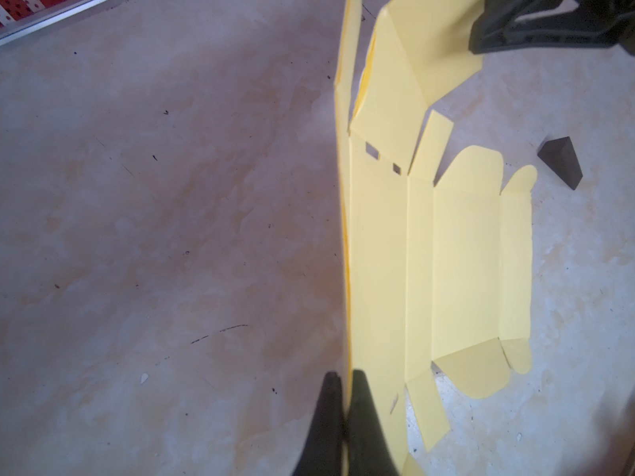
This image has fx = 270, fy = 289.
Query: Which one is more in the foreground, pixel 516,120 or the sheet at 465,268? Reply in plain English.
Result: Comparing pixel 516,120 and the sheet at 465,268, the smaller distance from the camera belongs to the sheet at 465,268.
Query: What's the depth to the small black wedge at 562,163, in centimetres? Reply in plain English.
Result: The camera sees the small black wedge at 562,163 at a depth of 30.8 cm.
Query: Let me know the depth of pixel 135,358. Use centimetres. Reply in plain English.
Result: Pixel 135,358 is at a depth of 24.0 cm.
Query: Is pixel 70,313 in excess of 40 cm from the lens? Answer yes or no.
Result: no
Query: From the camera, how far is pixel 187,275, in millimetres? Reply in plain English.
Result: Looking through the camera, pixel 187,275 is about 258 mm away.
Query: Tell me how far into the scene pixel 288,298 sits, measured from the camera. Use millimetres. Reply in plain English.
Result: Along the camera's viewing axis, pixel 288,298 is 260 mm out.
